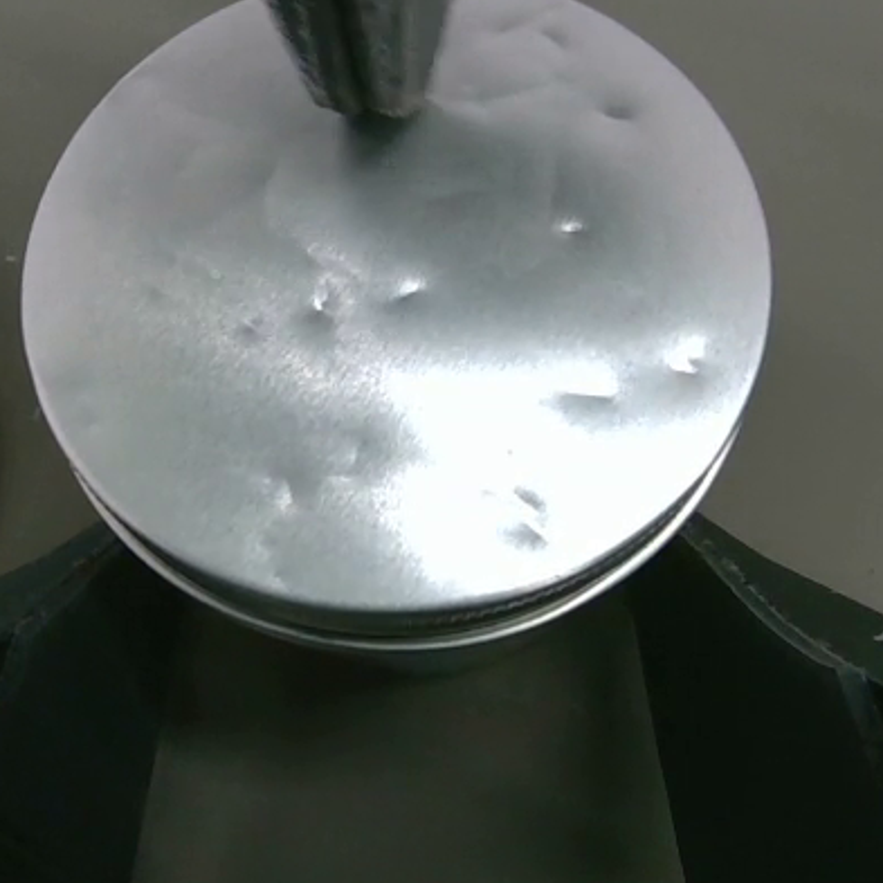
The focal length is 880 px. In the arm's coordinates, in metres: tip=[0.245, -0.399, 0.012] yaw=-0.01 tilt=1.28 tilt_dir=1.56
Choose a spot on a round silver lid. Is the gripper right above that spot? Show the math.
Round silver lid: at (412, 367)
Going straight down, the gripper lands at: (405, 509)
Error right in the picture ≈ 0.002 m
Error up in the picture ≈ -0.005 m (measured parallel to the ground, though from here the point appears above the landing spot)
Picture right, in the arm's axes = (cos(yaw), sin(yaw)) = (cos(-0.01), sin(-0.01)) = (1.000, -0.010)
Picture up, in the arm's axes = (-sin(yaw), cos(yaw)) = (0.010, 1.000)
Move = error right × picture right + error up × picture up = 0.002 × (1.000, -0.010) + (-0.005) × (0.010, 1.000) = (0.002, -0.005) m
New position = tip + move = (0.245, -0.399) + (0.002, -0.005) = (0.247, -0.404) m
Length of the move = √(0.002² + (-0.005)²) = 0.005 m
Lined up (within 0.02 m)? 0.005 < 0.02, so yes
